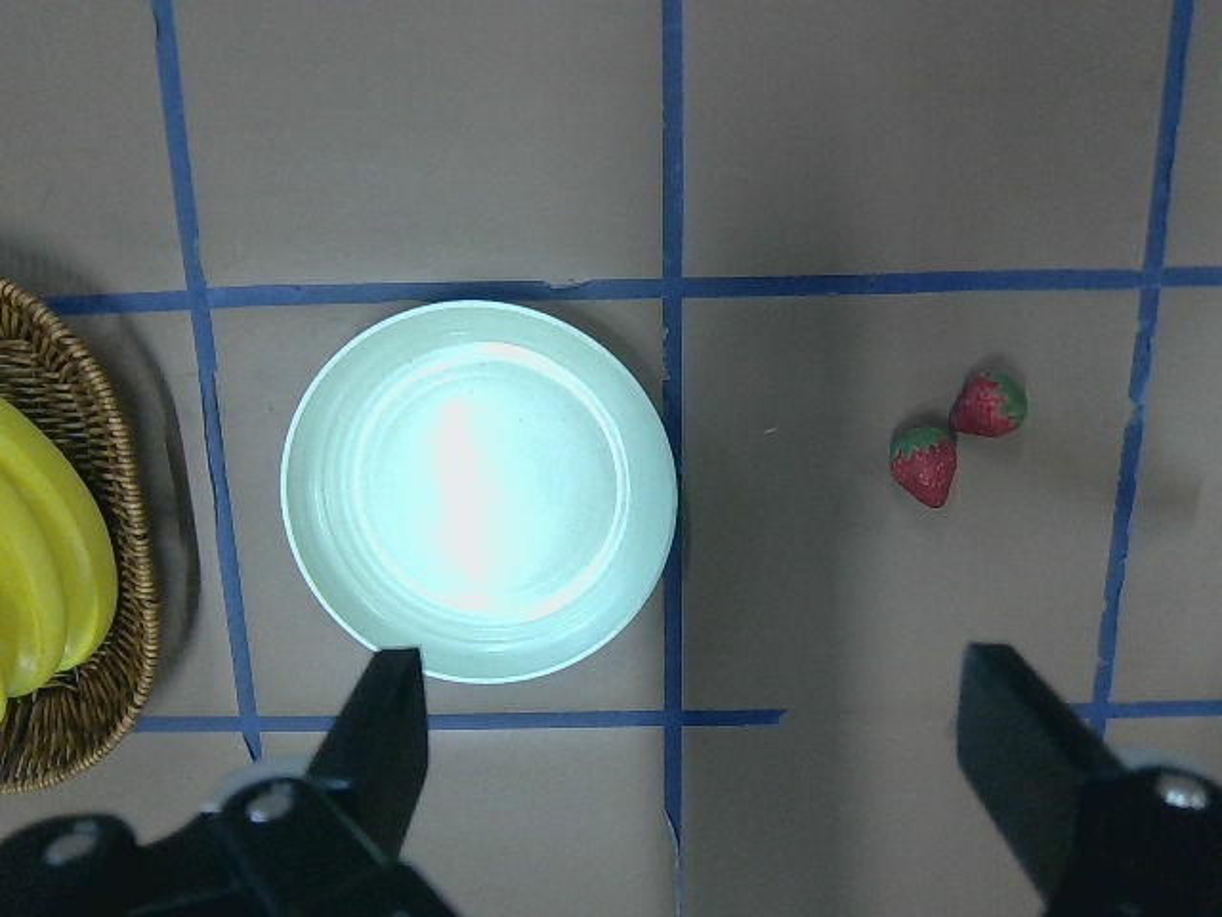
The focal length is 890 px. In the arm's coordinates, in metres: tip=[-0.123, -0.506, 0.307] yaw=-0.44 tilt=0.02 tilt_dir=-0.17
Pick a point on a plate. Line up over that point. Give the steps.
Plate: at (482, 495)
Where the gripper would land: (654, 416)
Offset right in the picture ≈ -0.090 m
Offset up in the picture ≈ -0.043 m
Picture right, in the arm's axes = (cos(yaw), sin(yaw)) = (cos(-0.44), sin(-0.44)) = (0.905, -0.426)
Picture up, in the arm's axes = (-sin(yaw), cos(yaw)) = (0.426, 0.905)
Move = offset right × picture right + offset up × picture up = -0.090 × (0.905, -0.426) + (-0.043) × (0.426, 0.905) = (-0.100, -0.001) m
New position = tip + move = (-0.123, -0.506) + (-0.100, -0.001) = (-0.223, -0.507) m
Distance to move = √((-0.100)² + (-0.001)²) = 0.100 m
Lined up before moving (within 0.02 m)? 0.100 ≥ 0.02, so no
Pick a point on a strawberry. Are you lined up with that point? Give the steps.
Strawberry: at (923, 459)
Where the gripper would land: (654, 416)
Offset right in the picture ≈ 0.131 m
Offset up in the picture ≈ -0.023 m
Picture right, in the arm's axes = (cos(yaw), sin(yaw)) = (cos(-0.44), sin(-0.44)) = (0.905, -0.426)
Picture up, in the arm's axes = (-sin(yaw), cos(yaw)) = (0.426, 0.905)
Move = offset right × picture right + offset up × picture up = 0.131 × (0.905, -0.426) + (-0.023) × (0.426, 0.905) = (0.109, -0.077) m
New position = tip + move = (-0.123, -0.506) + (0.109, -0.077) = (-0.014, -0.583) m
Distance to move = √(0.109² + (-0.077)²) = 0.133 m
Lined up (within 0.02 m)? 0.133 ≥ 0.02, so no
